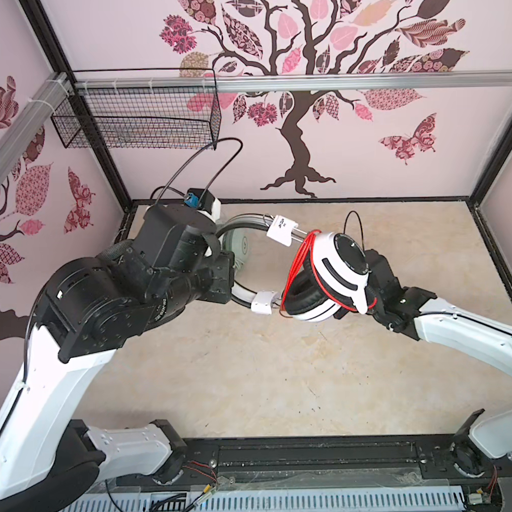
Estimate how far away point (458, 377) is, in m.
0.859
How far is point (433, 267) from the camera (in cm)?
107.2
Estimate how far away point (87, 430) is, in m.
0.496
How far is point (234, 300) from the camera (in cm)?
56.9
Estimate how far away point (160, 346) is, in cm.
92.4
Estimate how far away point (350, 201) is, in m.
1.230
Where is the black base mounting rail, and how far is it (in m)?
(251, 463), 0.769 m
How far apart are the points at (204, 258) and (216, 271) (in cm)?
2.3
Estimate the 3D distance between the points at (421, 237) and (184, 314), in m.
0.876
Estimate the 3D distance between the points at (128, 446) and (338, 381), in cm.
47.8
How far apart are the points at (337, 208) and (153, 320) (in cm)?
90.4
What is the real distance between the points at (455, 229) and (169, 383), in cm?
93.4
